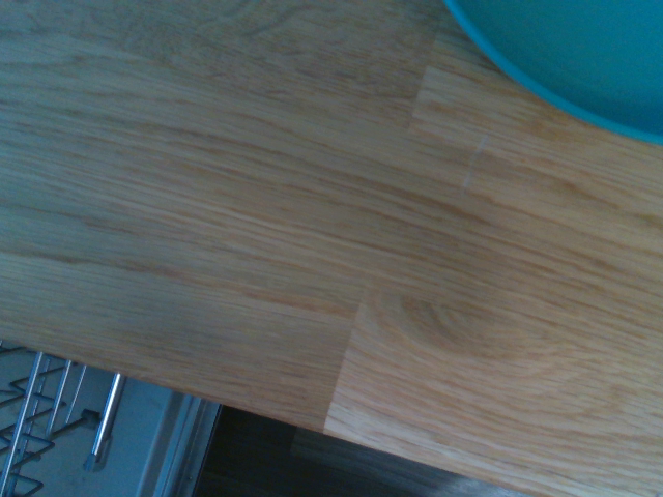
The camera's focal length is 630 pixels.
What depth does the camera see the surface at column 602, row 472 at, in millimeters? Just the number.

171

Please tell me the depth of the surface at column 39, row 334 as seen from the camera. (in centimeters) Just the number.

16.6

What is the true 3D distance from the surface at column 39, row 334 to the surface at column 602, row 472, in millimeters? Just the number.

154

